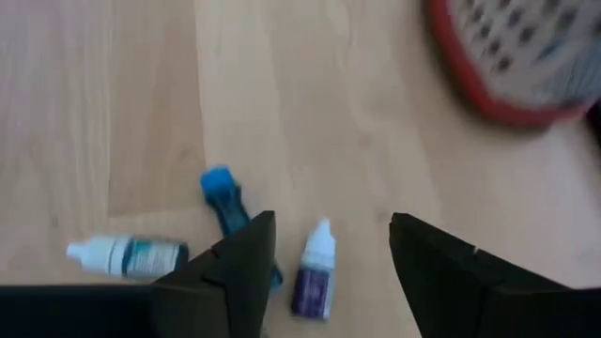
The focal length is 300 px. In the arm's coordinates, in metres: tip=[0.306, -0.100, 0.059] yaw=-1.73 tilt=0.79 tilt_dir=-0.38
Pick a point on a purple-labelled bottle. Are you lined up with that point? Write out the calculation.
Purple-labelled bottle: pixel (313, 258)
Where the gripper would land, going straight down: (304, 243)
Offset right in the image ≈ 0.003 m
Offset up in the image ≈ -0.008 m
Image right, in the arm's axes = (cos(yaw), sin(yaw)) = (cos(-1.73), sin(-1.73)) = (-0.159, -0.987)
Image up, in the arm's axes = (-sin(yaw), cos(yaw)) = (0.987, -0.159)
Move = offset right · image right + offset up · image up = 0.003 · (-0.159, -0.987) + (-0.008) · (0.987, -0.159) = (-0.008, -0.002) m
Target = tip + move = (0.306, -0.100) + (-0.008, -0.002) = (0.298, -0.102) m
Length of the move = √((-0.008)² + (-0.002)²) = 0.008 m
Lined up (within 0.02 m)? 0.008 < 0.02, so yes
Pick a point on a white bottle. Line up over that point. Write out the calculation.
White bottle: pixel (127, 253)
Where the gripper would land, going straight down: (304, 243)
Offset right in the image ≈ -0.077 m
Offset up in the image ≈ -0.009 m
Image right, in the arm's axes = (cos(yaw), sin(yaw)) = (cos(-1.73), sin(-1.73)) = (-0.159, -0.987)
Image up, in the arm's axes = (-sin(yaw), cos(yaw)) = (0.987, -0.159)
Move = offset right · image right + offset up · image up = -0.077 · (-0.159, -0.987) + (-0.009) · (0.987, -0.159) = (0.003, 0.077) m
Target = tip + move = (0.306, -0.100) + (0.003, 0.077) = (0.309, -0.023) m
Length of the move = √(0.003² + 0.077²) = 0.077 m
Lined up before the move (within 0.02 m)? 0.077 ≥ 0.02, so no
